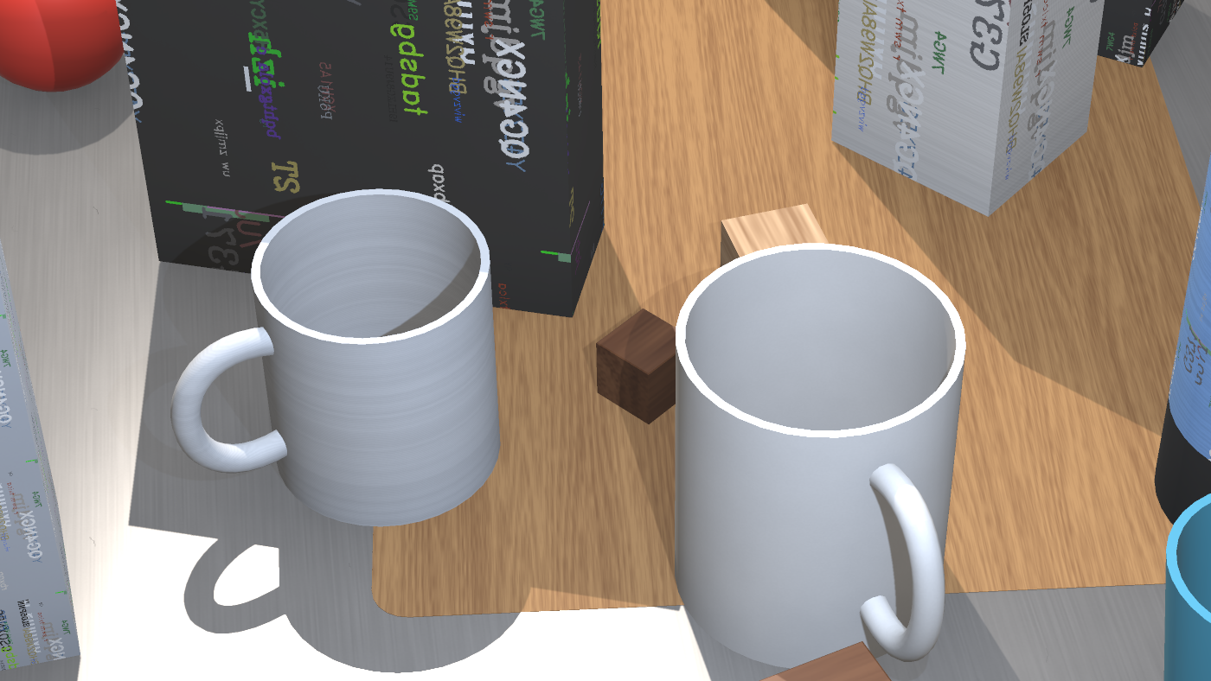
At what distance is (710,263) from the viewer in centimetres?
102.5

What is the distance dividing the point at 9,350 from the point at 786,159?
38.3 centimetres

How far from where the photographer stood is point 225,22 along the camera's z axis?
943 mm

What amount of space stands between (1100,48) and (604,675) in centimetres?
39.4

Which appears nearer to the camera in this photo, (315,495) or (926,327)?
(926,327)

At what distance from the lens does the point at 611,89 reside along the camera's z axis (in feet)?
3.633

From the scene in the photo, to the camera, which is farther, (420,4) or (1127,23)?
(1127,23)

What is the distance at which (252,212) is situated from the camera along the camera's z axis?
3.285ft

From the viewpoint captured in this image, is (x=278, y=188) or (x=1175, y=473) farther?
(x=278, y=188)

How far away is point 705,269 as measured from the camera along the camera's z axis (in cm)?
102.2

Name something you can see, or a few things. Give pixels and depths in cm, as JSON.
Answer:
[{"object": "mug", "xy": [807, 499], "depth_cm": 82.0}]

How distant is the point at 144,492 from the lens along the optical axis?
0.938m

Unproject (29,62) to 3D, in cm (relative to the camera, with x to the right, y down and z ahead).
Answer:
(-23.1, -11.2, 107.7)

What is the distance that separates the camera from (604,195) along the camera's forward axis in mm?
1056

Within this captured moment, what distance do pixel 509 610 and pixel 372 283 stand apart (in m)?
0.134

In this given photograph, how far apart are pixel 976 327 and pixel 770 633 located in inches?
7.26

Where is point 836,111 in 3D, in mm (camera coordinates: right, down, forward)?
(92, -91, 1067)

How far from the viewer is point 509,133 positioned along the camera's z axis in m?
0.949
